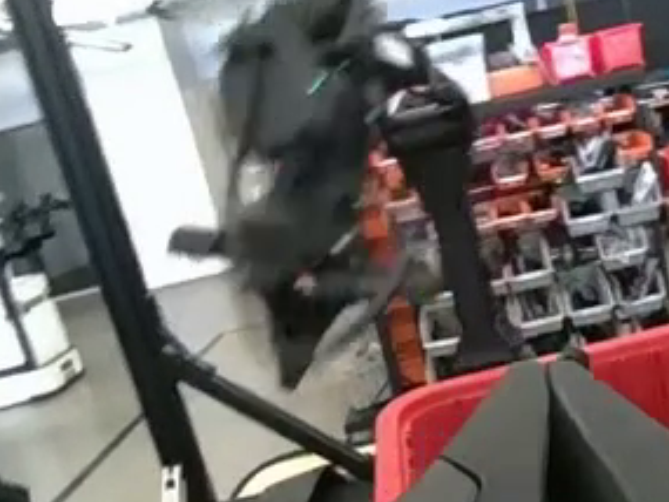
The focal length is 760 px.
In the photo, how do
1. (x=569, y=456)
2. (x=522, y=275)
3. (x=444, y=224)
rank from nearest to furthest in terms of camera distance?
(x=569, y=456) → (x=444, y=224) → (x=522, y=275)

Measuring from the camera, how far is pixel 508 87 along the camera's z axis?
2248mm

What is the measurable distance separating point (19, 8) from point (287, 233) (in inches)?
16.88

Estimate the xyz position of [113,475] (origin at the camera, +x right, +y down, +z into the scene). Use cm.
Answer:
(-89.3, 93.2, 330.9)

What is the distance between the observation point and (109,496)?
312.0 cm

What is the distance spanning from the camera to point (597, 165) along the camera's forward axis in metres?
2.192

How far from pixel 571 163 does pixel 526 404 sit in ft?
7.402

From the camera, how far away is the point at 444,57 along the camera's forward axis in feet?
7.365

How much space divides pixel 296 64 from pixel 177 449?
52.7 cm

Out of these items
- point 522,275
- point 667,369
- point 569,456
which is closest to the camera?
point 569,456

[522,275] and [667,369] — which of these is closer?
[667,369]

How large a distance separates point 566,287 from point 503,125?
21.58 inches

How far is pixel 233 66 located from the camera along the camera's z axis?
1.515 ft

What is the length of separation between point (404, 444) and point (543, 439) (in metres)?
0.437

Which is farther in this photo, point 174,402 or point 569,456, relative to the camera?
point 174,402

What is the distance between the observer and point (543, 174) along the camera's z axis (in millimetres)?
2252

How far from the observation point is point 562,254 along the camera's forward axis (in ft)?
7.555

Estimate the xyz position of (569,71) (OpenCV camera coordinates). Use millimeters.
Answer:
(714, -547, 2215)

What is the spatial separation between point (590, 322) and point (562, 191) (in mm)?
428

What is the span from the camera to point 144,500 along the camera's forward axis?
2969mm

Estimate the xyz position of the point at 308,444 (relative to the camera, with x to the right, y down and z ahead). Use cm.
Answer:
(-2.4, 21.0, 83.0)

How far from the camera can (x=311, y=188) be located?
0.491 meters

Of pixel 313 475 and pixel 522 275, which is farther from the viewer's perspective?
pixel 522 275
